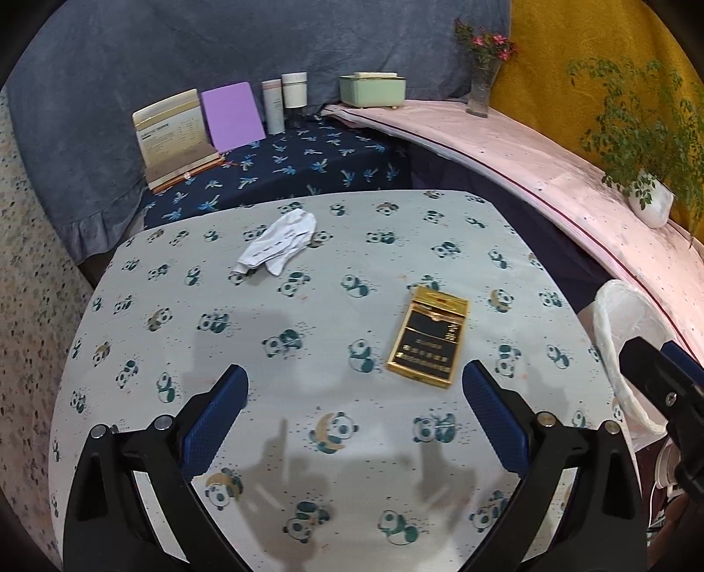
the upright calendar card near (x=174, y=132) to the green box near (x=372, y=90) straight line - 60.9 cm
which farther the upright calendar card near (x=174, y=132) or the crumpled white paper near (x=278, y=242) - The upright calendar card
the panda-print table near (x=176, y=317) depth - 25.5 cm
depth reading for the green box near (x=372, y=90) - 67.8 cm
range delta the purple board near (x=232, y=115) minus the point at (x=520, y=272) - 34.9 cm
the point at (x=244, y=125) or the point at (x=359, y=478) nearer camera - The point at (x=359, y=478)
